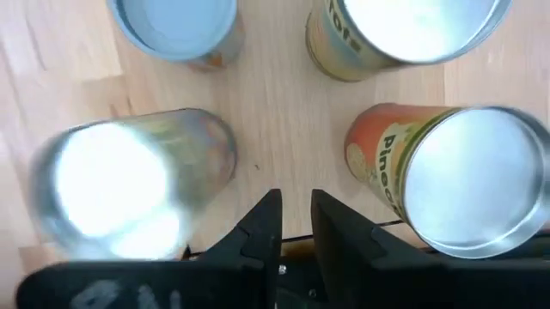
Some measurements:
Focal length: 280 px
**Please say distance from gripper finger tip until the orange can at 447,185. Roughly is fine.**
7 centimetres away.

